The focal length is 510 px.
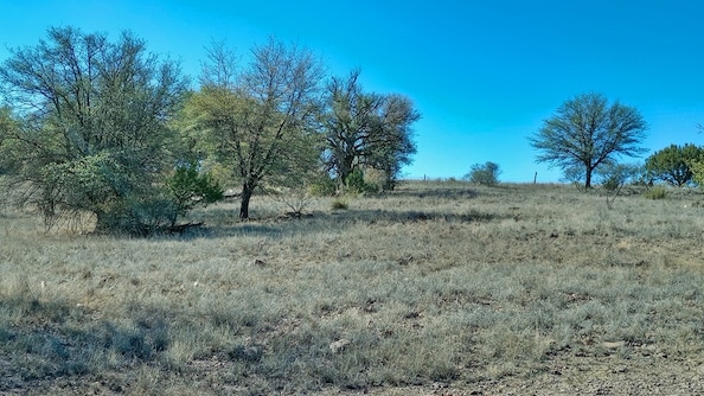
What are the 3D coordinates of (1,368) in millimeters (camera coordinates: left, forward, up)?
(3304, 4748, -1604)

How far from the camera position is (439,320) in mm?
7234

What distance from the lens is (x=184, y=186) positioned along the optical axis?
20288mm

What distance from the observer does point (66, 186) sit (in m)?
16.5

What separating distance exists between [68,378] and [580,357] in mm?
5514

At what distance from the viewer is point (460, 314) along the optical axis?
744cm

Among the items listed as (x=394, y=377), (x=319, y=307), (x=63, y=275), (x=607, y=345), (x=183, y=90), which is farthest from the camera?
(x=183, y=90)

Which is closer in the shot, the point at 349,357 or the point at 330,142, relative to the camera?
the point at 349,357

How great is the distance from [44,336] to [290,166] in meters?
17.2

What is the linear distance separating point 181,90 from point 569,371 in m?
17.2

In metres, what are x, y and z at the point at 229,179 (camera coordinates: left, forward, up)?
(5.46, 22.63, 0.82)

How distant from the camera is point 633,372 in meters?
5.53

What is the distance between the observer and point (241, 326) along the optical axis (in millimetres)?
6822

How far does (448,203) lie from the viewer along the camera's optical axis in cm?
2829

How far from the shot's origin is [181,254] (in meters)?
12.5

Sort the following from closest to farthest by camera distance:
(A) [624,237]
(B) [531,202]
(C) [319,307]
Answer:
1. (C) [319,307]
2. (A) [624,237]
3. (B) [531,202]

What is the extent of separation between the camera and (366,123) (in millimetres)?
38903

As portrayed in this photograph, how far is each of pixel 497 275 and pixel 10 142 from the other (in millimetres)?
15326

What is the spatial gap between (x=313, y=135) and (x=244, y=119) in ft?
12.1

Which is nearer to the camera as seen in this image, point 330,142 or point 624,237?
point 624,237

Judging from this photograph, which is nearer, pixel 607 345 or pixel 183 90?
pixel 607 345

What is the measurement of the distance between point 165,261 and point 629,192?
123 ft

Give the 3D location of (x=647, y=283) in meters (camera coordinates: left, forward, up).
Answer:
(-5.51, 9.64, -1.60)
